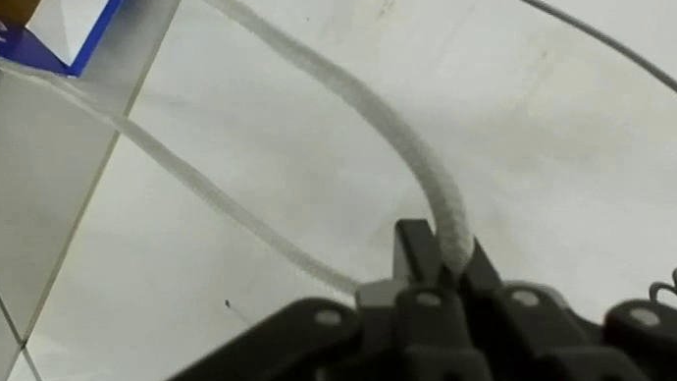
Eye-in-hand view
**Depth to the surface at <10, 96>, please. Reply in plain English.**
The depth of the surface at <10, 96> is 78.7 centimetres.

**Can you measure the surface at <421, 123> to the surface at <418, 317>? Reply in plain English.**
The surface at <421, 123> and the surface at <418, 317> are 33.4 centimetres apart.

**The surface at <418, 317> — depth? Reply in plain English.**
The z-distance from the camera to the surface at <418, 317> is 12.3 centimetres.

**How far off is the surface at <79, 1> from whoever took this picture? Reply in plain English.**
The surface at <79, 1> is at a depth of 59.2 centimetres.

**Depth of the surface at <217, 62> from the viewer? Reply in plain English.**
The surface at <217, 62> appears at a camera distance of 57.7 centimetres.

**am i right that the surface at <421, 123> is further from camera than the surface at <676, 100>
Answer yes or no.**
Yes.

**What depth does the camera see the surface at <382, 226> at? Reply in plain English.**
The estimated depth of the surface at <382, 226> from the camera is 46.7 centimetres.

